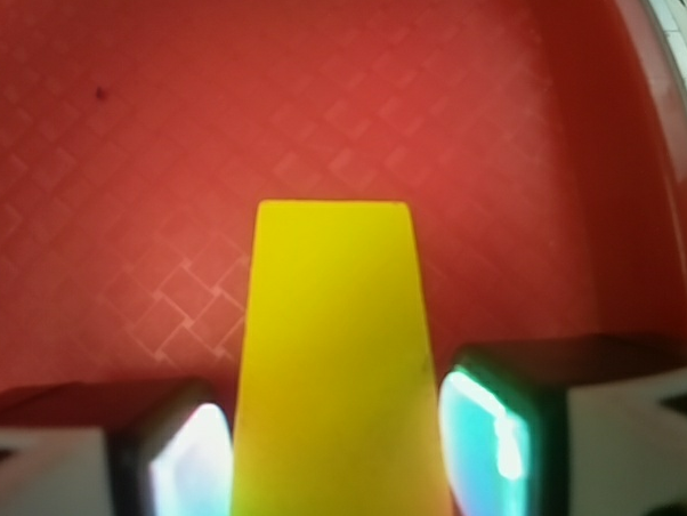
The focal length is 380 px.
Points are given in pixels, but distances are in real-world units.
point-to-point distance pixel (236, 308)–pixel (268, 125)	4.1 cm
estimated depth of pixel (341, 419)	6.0 cm
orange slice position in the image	not in frame
